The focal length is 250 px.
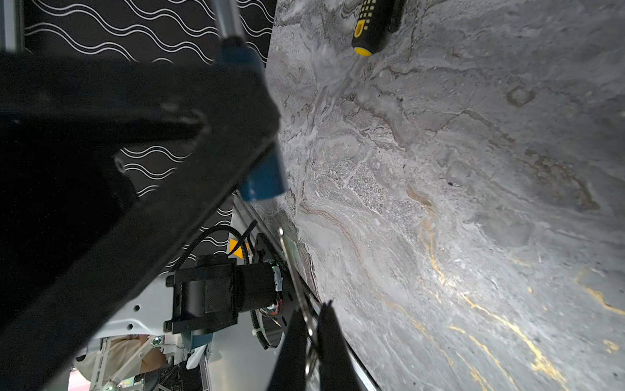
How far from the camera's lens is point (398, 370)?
21.8cm

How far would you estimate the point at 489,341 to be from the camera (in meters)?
0.162

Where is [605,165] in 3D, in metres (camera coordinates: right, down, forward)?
(0.145, -0.014, 0.121)

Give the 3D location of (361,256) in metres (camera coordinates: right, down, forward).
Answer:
(0.050, 0.058, 0.258)

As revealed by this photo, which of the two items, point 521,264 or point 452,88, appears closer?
point 521,264

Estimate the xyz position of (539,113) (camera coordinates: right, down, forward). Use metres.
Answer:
(0.133, -0.045, 0.141)

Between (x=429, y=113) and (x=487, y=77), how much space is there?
0.044 meters

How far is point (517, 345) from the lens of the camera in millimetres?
150

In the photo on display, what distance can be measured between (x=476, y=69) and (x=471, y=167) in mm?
65

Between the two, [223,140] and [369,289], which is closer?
[223,140]

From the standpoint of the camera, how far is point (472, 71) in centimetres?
17.1

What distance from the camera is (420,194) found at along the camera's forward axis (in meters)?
0.203

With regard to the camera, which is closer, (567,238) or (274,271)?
(567,238)

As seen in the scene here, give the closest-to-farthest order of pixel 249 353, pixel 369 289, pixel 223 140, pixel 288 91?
pixel 223 140 < pixel 369 289 < pixel 288 91 < pixel 249 353

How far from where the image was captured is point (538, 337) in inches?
5.59

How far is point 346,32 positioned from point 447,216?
23.4 centimetres

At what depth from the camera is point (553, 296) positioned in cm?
13.7

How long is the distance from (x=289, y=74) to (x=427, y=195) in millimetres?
317

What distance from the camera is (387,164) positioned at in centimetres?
23.3

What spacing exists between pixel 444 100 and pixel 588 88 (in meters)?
0.077

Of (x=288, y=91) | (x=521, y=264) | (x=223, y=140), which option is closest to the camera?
(x=223, y=140)

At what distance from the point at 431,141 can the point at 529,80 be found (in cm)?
6.7

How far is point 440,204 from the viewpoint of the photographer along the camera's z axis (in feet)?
0.620
